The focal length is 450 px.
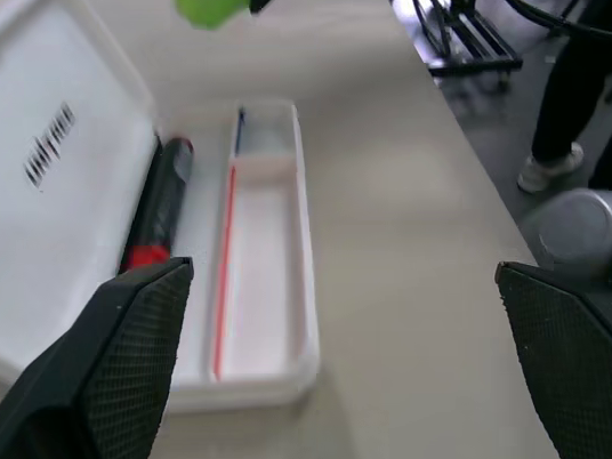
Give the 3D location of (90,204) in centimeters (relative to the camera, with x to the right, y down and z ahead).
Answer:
(-9.7, -1.1, 20.4)

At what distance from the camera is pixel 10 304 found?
0.147 m

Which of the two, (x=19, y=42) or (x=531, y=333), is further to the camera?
(x=19, y=42)

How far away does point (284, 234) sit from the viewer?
8.99 inches

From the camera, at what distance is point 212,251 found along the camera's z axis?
22.3 cm

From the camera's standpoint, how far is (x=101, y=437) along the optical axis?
2.37 inches

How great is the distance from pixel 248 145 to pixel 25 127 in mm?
124

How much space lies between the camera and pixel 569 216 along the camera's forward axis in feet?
1.193

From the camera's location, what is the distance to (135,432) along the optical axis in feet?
0.228

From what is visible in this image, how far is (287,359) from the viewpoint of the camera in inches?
6.97

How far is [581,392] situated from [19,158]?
0.626 feet

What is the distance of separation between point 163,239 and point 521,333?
0.530ft

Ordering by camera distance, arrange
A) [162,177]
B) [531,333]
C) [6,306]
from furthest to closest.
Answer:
1. [162,177]
2. [6,306]
3. [531,333]

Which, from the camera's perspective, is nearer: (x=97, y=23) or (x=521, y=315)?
(x=521, y=315)

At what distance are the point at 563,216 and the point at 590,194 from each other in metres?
0.026

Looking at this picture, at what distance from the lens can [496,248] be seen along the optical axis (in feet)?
0.711

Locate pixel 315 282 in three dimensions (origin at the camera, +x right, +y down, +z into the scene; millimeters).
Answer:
(4, 24, 205)

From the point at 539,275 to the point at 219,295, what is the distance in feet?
0.474

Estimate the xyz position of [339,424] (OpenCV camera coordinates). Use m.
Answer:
(0.012, 0.070, 0.159)

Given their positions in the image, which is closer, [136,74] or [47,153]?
[47,153]

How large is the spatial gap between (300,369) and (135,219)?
4.30 inches

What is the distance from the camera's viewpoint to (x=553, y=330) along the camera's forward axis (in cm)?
7.7

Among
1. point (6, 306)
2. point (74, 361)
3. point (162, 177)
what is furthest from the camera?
point (162, 177)
